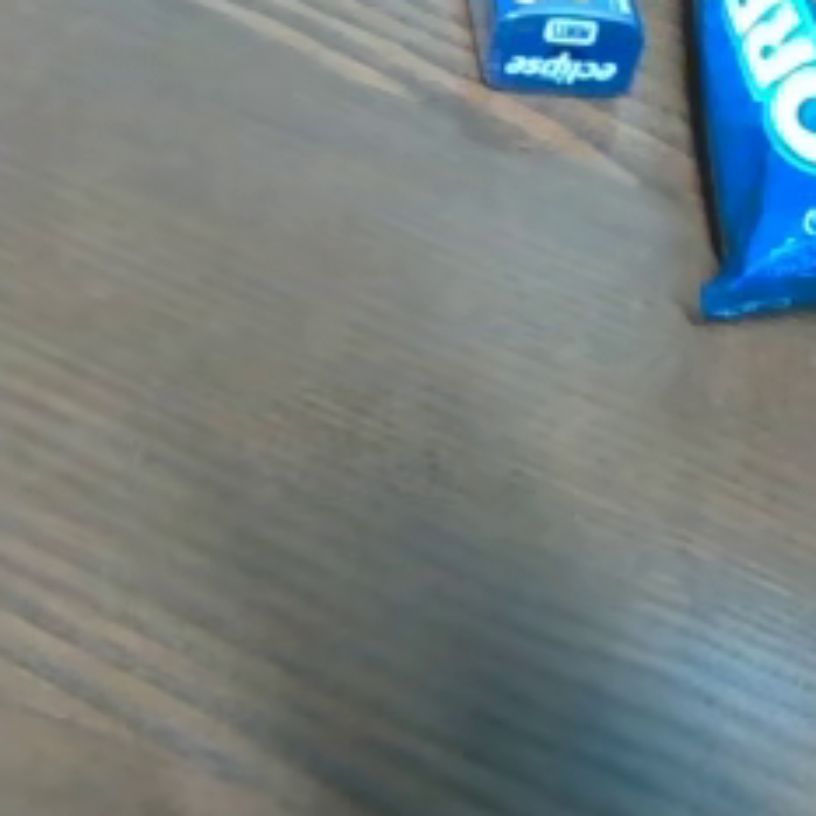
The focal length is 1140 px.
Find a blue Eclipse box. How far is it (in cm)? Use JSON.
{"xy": [590, 57], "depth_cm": 29.1}
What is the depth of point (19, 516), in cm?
21.0
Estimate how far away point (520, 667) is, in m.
0.213
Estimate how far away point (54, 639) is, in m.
0.199
